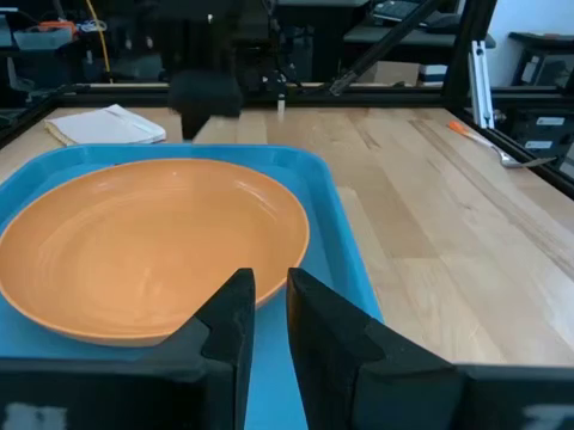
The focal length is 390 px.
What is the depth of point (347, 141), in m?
0.577
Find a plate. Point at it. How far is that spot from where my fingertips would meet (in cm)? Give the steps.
Where the fingertips would meet: pixel (268, 286), depth ≈ 11.0 cm
Plate: pixel (118, 251), depth ≈ 34.7 cm
Ahead = object depth − fingertip depth = 34.7 − 11.0 = 23.7 cm
Right of the fingertips ≈ -11.2 cm
Down from the fingertips ≈ 1.0 cm
Straight-line distance = √(ahead² + right² + down²) = √(23.7² + (-11.2)² + 1.0²) = 26.2 cm
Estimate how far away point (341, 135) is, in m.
0.596
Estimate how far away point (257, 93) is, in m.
0.716
